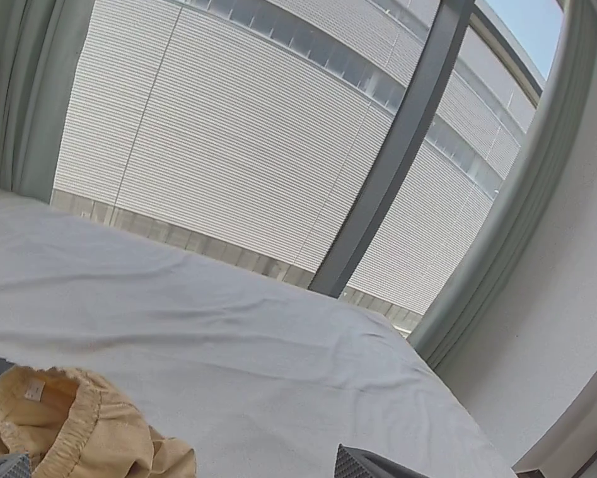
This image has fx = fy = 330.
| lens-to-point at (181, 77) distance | 1.16 m |
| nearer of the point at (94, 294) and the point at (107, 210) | The point at (94, 294) |
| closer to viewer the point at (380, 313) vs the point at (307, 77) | The point at (307, 77) |
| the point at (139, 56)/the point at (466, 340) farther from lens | The point at (466, 340) |
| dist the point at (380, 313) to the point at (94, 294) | 1.56 m |
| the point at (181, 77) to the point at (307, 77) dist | 0.53 m |
